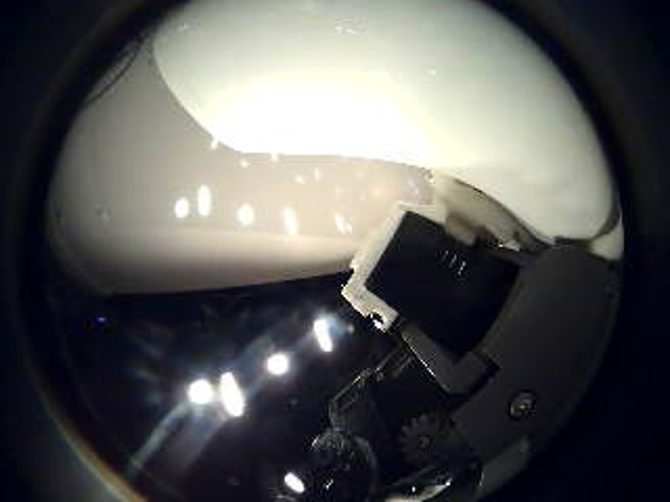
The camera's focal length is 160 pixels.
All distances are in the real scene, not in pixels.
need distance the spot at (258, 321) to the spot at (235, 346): Around 2.3 ft.
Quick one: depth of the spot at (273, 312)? Its depth is about 10.4 ft.
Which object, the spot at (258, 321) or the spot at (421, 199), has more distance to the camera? That's the spot at (258, 321).
